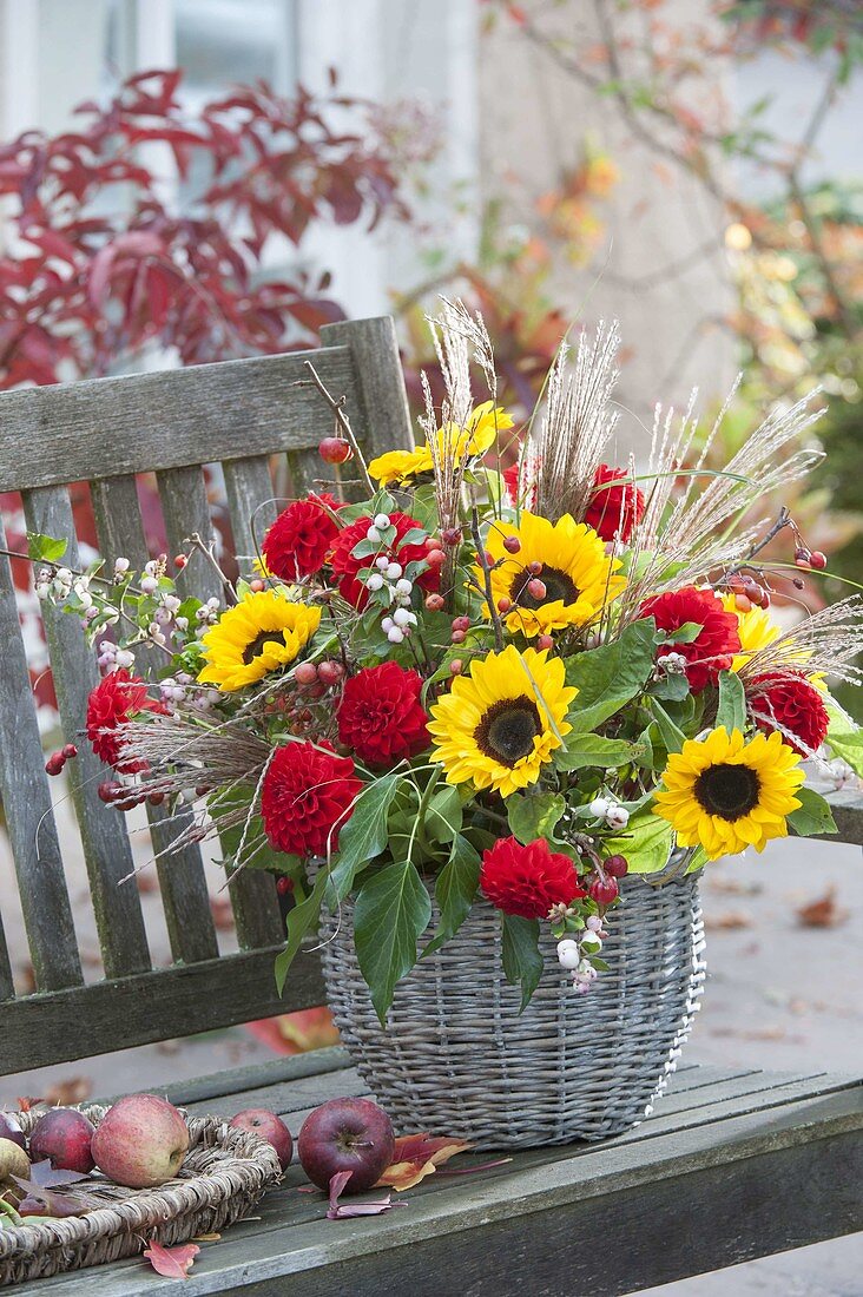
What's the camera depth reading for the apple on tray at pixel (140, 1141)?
1.76m

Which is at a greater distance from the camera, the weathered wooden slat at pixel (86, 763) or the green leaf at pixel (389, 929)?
the weathered wooden slat

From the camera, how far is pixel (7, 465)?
2.08m

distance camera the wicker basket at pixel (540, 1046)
1.81m

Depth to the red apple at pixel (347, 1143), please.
1.80m

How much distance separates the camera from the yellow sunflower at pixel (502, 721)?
1.73m

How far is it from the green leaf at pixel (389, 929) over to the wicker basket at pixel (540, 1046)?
0.15m

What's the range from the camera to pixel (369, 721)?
1.76m

